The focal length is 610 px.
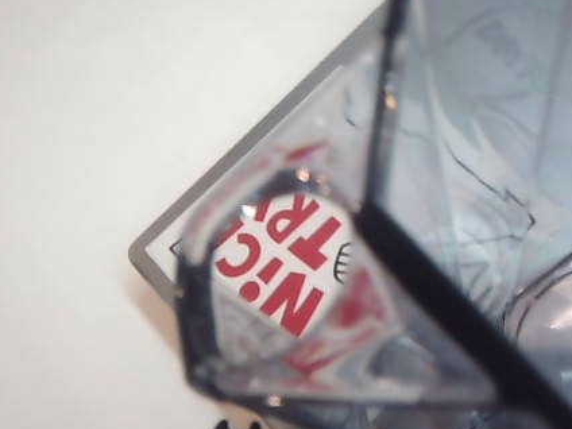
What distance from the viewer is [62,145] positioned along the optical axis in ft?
0.881

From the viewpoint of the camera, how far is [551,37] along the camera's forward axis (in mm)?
189

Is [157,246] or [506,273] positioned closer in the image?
[506,273]

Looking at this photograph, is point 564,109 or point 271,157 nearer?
point 564,109

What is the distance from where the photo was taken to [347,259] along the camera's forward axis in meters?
0.175

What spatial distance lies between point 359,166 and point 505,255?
52 millimetres

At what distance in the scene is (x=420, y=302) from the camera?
6.41 inches

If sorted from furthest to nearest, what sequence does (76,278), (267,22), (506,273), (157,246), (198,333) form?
(267,22), (76,278), (157,246), (198,333), (506,273)

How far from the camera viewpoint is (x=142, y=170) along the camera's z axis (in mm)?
246

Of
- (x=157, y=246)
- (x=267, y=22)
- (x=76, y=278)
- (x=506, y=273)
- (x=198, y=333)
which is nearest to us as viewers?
(x=506, y=273)

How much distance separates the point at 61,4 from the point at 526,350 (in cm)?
28.4

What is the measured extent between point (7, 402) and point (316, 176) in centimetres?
13.2

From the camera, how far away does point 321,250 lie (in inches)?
7.06

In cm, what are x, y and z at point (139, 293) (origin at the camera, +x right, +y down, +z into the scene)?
(-5.2, 2.8, 21.8)

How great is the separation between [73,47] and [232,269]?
173 mm

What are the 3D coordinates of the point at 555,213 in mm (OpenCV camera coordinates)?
(71, 0, 161)

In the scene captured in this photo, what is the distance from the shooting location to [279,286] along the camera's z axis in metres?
0.178

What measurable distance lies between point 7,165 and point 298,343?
17.5 centimetres

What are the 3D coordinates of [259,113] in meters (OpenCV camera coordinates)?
(-0.010, -0.039, 0.240)

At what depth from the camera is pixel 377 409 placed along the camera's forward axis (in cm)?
15.0

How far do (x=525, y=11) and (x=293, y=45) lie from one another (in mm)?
92

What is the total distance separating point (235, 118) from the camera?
24.3 cm

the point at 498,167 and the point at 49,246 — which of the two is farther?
the point at 49,246
